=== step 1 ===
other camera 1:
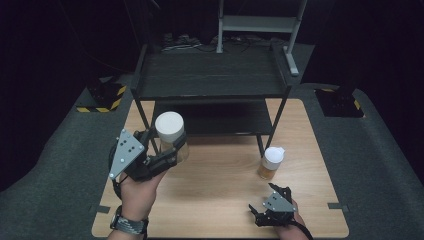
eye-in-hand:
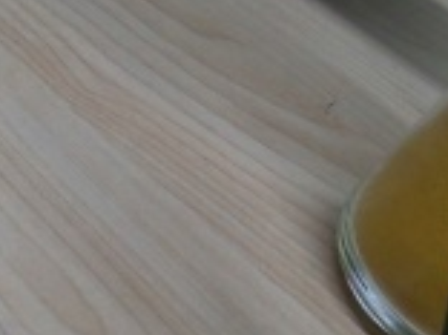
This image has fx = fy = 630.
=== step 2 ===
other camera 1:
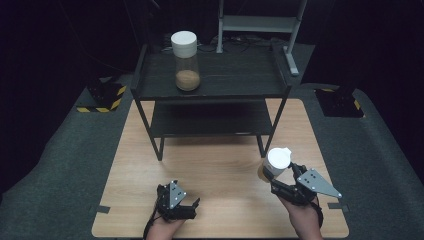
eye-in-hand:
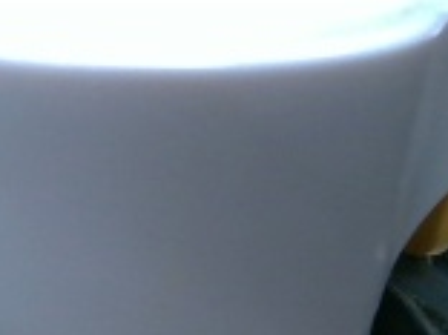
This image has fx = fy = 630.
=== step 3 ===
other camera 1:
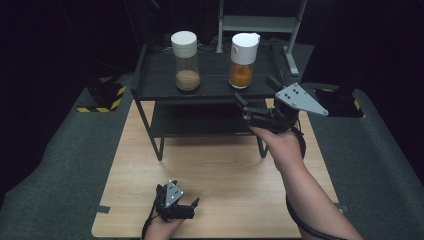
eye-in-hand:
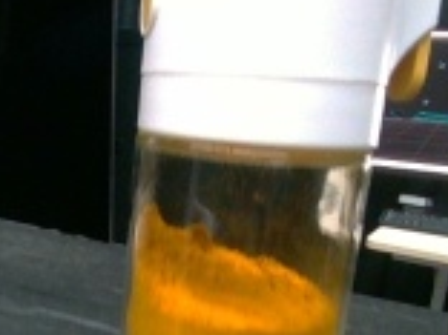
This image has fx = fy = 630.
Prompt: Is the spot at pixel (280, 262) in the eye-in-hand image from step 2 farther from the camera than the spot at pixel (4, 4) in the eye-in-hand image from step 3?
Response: No

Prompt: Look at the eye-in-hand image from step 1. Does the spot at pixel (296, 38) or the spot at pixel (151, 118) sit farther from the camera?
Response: The spot at pixel (296, 38)

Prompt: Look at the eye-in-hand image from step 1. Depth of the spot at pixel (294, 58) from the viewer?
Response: ~318 mm

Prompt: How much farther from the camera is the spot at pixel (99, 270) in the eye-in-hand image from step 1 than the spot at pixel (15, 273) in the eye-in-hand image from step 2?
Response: 115 mm

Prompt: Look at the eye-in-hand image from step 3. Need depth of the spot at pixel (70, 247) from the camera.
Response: ~329 mm

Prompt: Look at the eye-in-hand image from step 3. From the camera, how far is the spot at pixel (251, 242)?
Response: ~146 mm

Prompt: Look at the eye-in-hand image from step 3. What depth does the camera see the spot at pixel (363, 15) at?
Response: ~147 mm

